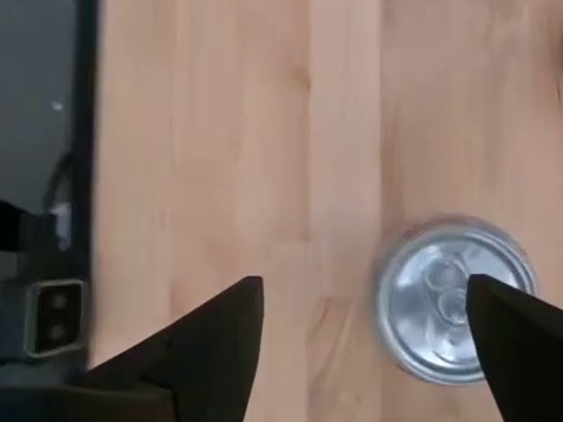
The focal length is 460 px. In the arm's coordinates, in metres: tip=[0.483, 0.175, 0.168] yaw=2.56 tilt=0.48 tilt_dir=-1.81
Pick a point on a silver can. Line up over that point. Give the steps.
Silver can: at (456, 299)
Going straight down, the gripper lands at: (381, 280)
Gap right in the image ≈ 0.025 m
Gap up in the image ≈ -0.007 m
Image right, in the arm's axes = (cos(yaw), sin(yaw)) = (cos(2.56), sin(2.56)) = (-0.836, 0.549)
Image up, in the arm's axes = (-sin(yaw), cos(yaw)) = (-0.549, -0.836)
Move = gap right · image right + gap up · image up = 0.025 · (-0.836, 0.549) + (-0.007) · (-0.549, -0.836) = (-0.017, 0.020) m
Goal = tip + move = (0.483, 0.175) + (-0.017, 0.020) = (0.466, 0.195) m
Distance to move = √((-0.017)² + 0.020²) = 0.026 m
Lined up to begin with (within 0.02 m)? 0.026 ≥ 0.02, so no
